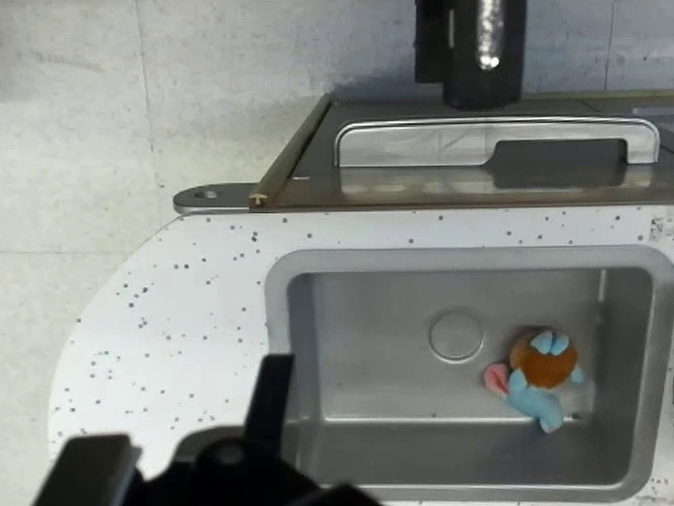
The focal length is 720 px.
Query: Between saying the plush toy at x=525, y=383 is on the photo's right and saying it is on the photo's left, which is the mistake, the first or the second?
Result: the second
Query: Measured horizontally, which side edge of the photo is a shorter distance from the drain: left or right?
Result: right
